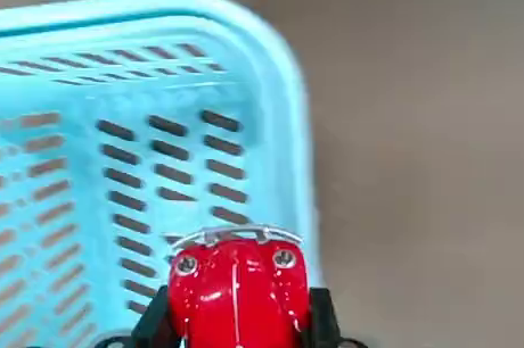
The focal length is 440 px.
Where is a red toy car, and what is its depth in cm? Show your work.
Pixel: (238, 284)
Edges: (175, 328), (304, 328)
Size in pixels = 304 - 175 = 129 px
Real size ~ 3.9 cm
Depth = focal length * real size / size in pixels = 440 * 3.9 / 129 = 13.3 cm
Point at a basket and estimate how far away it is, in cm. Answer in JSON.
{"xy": [81, 133], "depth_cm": 38.9}
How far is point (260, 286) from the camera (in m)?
0.134
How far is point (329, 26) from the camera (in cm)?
36.6
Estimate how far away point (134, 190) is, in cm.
40.1
